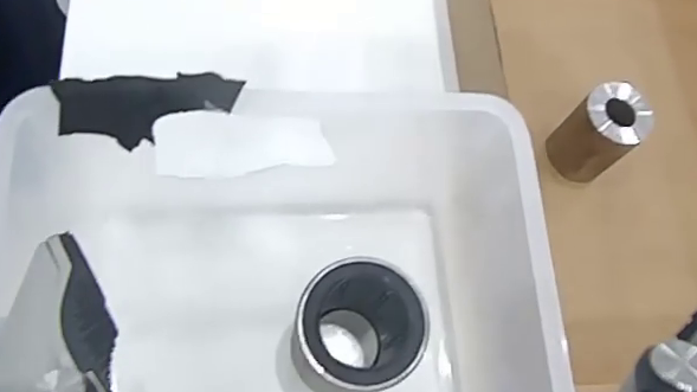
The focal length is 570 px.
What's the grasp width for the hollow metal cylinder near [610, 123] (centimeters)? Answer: 3.6 cm
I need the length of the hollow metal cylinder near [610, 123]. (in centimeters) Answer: 6.1 cm
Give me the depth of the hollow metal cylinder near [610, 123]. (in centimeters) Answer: 29.1 cm
